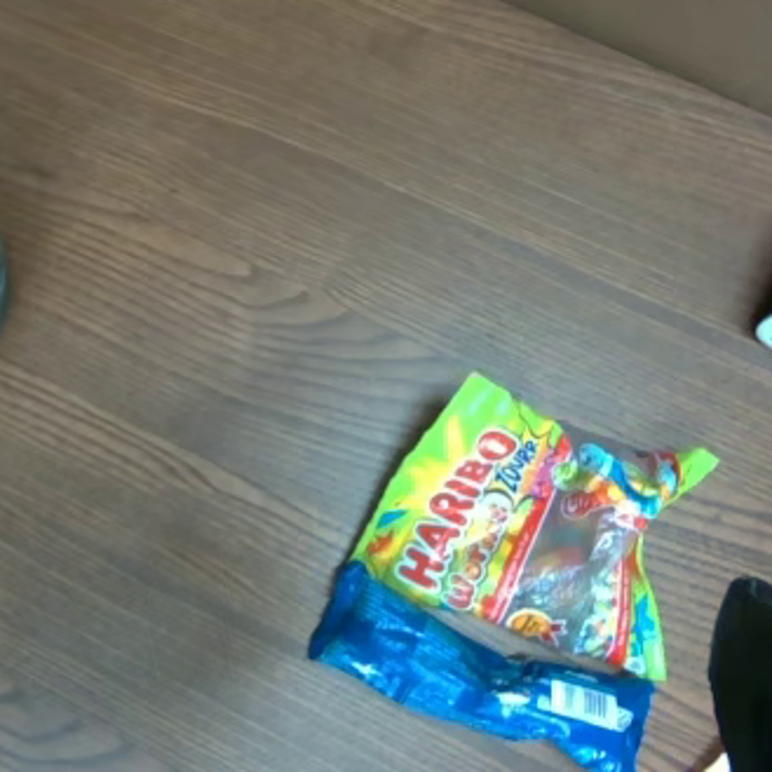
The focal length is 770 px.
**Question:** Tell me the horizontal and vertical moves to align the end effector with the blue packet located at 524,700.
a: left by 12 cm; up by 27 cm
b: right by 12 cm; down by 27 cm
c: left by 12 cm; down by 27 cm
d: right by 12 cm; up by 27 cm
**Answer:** b

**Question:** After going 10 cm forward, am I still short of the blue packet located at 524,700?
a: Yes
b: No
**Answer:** a

